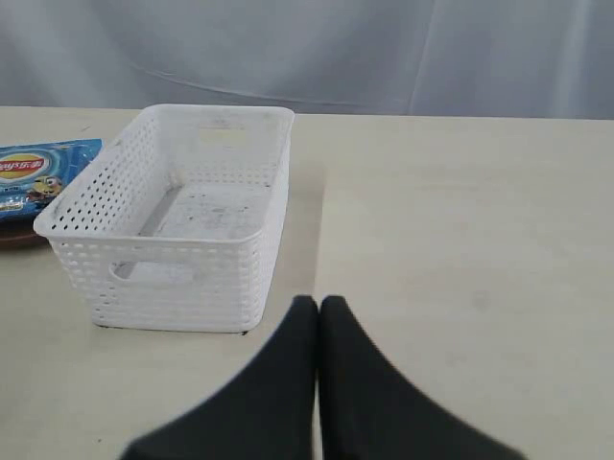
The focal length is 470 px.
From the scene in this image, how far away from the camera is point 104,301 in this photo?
333 millimetres

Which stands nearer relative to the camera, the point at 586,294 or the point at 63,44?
the point at 586,294

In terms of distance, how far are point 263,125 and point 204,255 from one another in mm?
207

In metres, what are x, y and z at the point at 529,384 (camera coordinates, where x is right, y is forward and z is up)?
(0.145, 0.310, -0.113)

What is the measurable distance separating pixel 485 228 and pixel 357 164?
0.169 meters

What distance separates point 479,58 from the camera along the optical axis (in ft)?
2.828

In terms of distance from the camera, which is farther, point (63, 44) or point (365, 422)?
point (63, 44)

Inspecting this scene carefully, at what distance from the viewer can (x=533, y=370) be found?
32.0 cm

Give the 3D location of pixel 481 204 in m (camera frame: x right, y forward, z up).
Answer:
(0.178, 0.484, 0.007)

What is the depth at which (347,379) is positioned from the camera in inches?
3.05

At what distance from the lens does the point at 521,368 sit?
32.1cm

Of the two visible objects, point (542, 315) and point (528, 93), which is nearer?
point (542, 315)

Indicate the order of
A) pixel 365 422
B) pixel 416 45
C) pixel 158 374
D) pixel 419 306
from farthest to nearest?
pixel 416 45
pixel 419 306
pixel 158 374
pixel 365 422

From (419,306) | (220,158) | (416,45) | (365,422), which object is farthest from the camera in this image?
(416,45)

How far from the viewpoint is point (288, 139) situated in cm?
41.4

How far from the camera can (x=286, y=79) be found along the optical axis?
3.200ft

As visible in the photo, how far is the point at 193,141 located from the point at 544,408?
0.377m

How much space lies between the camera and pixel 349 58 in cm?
92.1

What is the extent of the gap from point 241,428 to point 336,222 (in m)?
0.402

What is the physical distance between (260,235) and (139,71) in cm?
85.2

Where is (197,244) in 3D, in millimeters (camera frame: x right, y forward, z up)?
(-67, 288, -20)

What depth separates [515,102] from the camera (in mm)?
893

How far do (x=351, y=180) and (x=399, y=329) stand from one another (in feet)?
0.704
